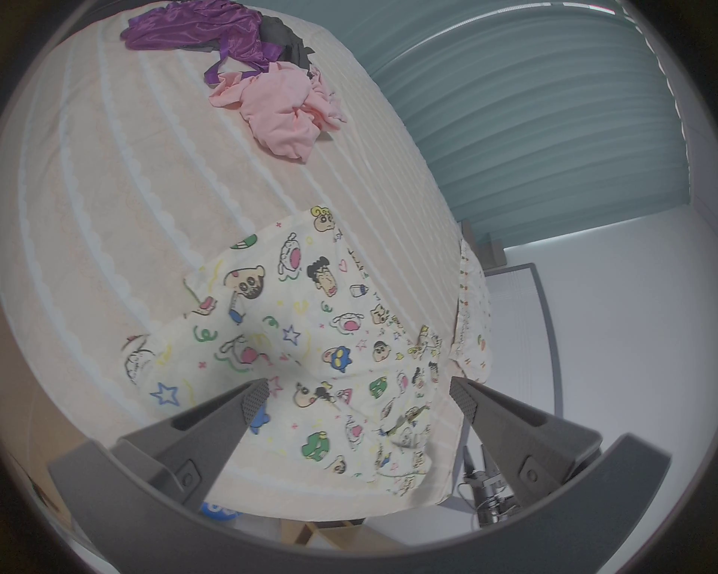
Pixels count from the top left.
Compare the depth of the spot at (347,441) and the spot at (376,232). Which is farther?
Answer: the spot at (376,232)
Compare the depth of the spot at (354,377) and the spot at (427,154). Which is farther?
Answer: the spot at (427,154)
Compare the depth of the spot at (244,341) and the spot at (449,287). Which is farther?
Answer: the spot at (449,287)
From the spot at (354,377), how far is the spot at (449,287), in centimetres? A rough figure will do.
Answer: 61cm
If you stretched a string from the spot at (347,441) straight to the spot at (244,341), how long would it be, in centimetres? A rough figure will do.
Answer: 22cm
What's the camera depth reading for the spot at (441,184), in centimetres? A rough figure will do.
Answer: 129cm
